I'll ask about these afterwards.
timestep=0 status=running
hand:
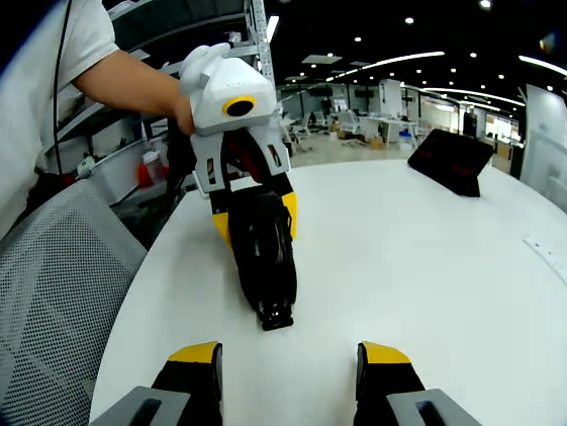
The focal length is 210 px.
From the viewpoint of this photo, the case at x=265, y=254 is 6.1 inches away.
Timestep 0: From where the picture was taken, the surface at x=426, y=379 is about 3.3 inches away.
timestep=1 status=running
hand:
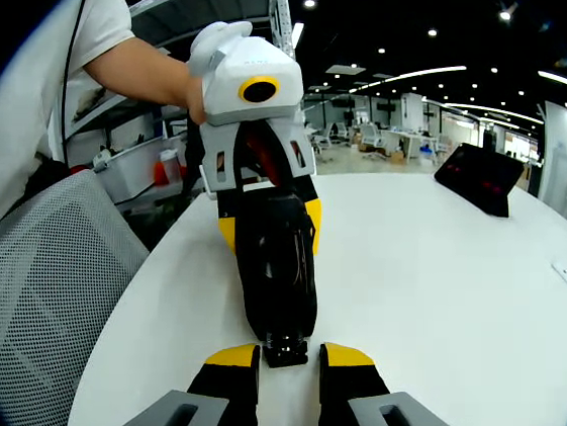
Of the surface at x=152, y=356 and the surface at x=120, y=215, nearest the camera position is the surface at x=152, y=356.
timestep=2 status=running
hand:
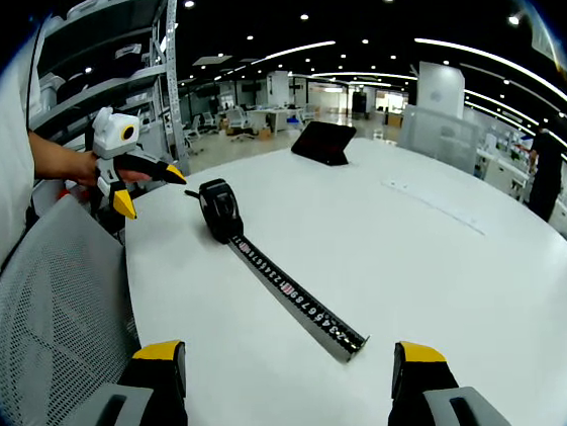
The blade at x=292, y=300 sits 8.3 inches from the camera.
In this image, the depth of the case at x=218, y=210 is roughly 11.6 inches.
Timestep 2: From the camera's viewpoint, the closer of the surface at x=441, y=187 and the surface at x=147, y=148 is the surface at x=441, y=187.
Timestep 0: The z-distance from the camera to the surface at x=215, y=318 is 6.5 inches.
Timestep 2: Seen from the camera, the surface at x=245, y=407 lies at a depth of 4.7 inches.
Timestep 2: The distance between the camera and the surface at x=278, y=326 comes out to 7.6 inches.
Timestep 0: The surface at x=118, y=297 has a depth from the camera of 8.2 inches.
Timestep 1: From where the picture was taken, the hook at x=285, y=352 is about 4.3 inches away.
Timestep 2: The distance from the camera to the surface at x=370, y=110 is 198.0 inches.
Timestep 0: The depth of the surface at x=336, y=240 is 9.6 inches.
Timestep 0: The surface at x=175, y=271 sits 9.2 inches from the camera.
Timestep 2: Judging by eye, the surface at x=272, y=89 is 201.2 inches from the camera.
